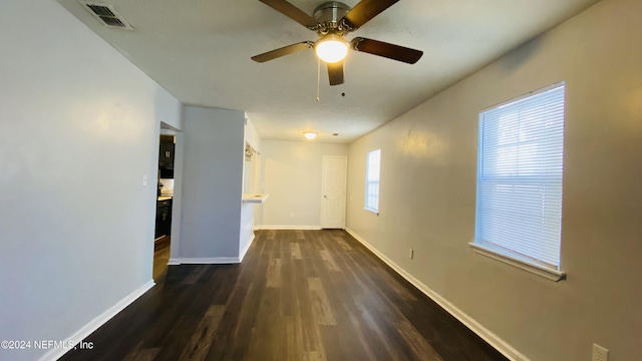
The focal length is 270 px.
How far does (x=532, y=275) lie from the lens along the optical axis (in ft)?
6.13

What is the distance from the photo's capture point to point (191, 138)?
401cm

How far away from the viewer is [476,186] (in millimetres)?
2471

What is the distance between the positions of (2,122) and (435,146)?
3.46 metres

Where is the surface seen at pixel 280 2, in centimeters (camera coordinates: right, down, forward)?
(-20, -87, 133)

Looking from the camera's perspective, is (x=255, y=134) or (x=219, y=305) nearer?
(x=219, y=305)

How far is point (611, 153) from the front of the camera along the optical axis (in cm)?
145

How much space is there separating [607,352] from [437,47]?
2121 mm

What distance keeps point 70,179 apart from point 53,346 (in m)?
1.12

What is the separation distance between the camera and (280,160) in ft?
23.3

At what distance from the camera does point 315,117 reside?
174 inches

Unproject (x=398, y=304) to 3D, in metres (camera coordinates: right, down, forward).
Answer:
(0.83, 1.32, 2.89)

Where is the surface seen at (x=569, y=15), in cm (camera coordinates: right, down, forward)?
(151, -100, 165)

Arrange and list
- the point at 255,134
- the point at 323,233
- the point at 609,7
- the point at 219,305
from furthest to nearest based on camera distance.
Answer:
1. the point at 323,233
2. the point at 255,134
3. the point at 219,305
4. the point at 609,7

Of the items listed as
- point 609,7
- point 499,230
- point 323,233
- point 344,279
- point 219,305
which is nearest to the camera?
point 609,7

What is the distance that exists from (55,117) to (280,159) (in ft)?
17.6

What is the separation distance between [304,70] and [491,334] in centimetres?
277

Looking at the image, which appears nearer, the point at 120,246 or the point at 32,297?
the point at 32,297

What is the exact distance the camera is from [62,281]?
1.89m

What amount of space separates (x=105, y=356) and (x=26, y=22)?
2175 mm

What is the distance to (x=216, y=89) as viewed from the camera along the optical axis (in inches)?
125

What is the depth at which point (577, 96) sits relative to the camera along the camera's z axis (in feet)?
5.32

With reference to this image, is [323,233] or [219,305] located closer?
[219,305]
